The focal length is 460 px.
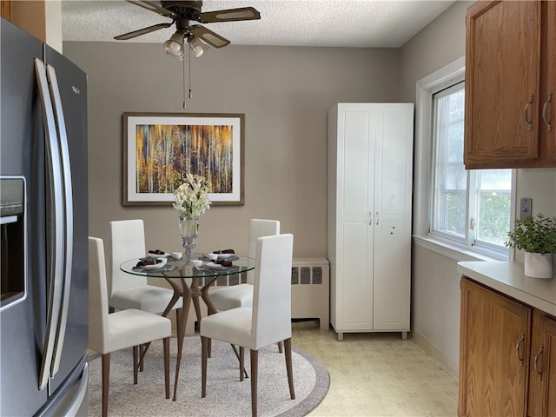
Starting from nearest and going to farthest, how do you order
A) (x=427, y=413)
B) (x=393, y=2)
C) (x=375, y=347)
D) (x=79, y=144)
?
(x=79, y=144), (x=427, y=413), (x=393, y=2), (x=375, y=347)

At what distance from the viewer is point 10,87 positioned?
103 centimetres

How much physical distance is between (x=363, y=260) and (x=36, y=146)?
326cm

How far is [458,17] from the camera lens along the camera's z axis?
3.21m

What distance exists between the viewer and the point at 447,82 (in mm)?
3555

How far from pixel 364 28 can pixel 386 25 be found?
0.59 ft

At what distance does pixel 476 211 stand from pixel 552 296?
1685mm

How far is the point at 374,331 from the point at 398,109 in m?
1.95

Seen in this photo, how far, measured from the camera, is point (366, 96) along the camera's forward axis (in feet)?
14.8

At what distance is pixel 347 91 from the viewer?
452cm

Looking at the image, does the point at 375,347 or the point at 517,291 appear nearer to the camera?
the point at 517,291

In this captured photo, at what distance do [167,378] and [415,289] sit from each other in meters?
2.23

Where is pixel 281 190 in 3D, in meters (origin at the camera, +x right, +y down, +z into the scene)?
(0.04, -0.17, 4.54)

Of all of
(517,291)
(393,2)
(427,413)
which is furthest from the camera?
(393,2)

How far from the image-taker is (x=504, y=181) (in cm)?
288

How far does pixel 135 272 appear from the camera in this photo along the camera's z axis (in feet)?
9.80

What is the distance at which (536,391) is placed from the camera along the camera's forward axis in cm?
162

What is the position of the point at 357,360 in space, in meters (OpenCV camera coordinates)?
(0.62, 1.18, 3.61)

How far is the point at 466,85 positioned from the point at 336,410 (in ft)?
6.56

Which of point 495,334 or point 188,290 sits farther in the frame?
point 188,290

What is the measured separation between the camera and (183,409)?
2803mm

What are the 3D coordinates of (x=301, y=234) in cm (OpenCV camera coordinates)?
(23, 26, 455)

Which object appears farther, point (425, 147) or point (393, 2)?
point (425, 147)
